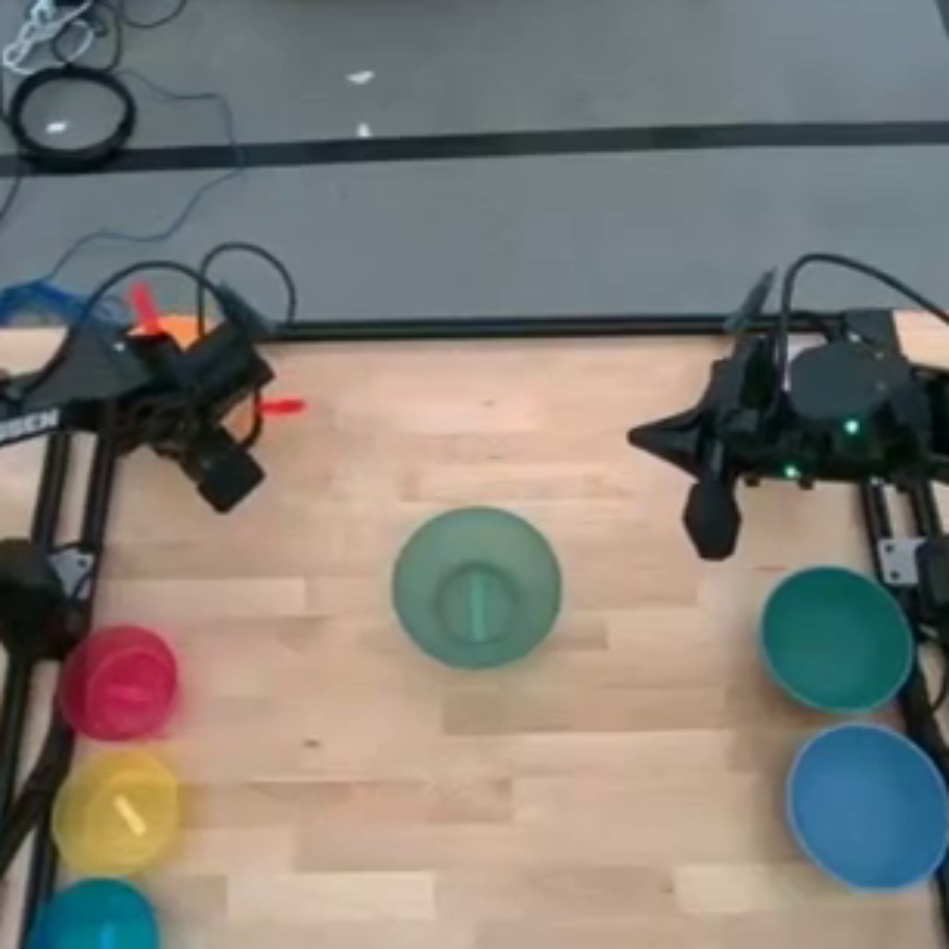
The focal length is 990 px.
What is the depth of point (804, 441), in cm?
71.5
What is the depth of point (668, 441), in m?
0.78
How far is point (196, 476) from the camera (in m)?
0.99
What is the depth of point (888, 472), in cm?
69.8
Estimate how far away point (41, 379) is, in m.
0.76
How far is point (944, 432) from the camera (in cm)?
67.2
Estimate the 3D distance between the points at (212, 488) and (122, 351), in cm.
20.1
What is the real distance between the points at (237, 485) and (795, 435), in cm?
52.6
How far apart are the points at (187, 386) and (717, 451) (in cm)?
43.7
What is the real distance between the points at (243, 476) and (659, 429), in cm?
41.1
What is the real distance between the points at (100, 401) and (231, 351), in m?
0.13
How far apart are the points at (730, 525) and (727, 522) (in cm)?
0.8
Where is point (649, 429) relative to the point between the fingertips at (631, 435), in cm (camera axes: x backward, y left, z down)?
1.5, -1.3, -0.4
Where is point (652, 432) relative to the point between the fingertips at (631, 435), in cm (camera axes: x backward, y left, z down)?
1.9, -1.5, -0.2
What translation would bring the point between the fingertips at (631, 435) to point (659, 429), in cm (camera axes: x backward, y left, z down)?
1.8, -2.0, -0.4
